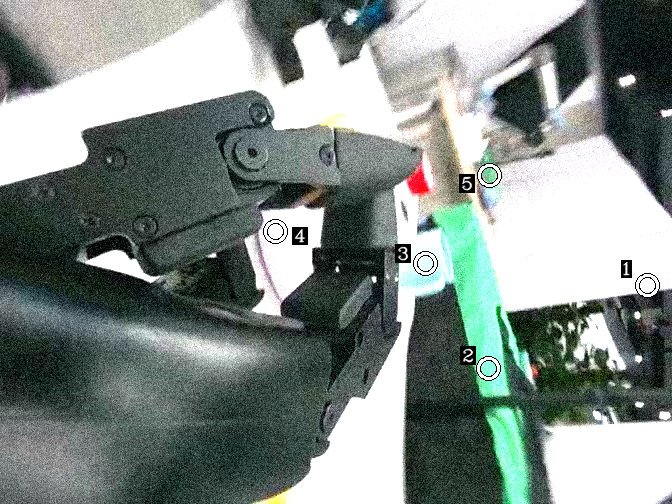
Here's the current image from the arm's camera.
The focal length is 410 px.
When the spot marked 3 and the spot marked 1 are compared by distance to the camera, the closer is the spot marked 3.
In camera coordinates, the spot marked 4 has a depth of 0.31 m.
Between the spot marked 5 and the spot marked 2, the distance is 1.78 m.
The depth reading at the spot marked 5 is 2.39 m.
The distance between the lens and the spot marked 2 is 0.86 m.
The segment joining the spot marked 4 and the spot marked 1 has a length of 2.88 m.
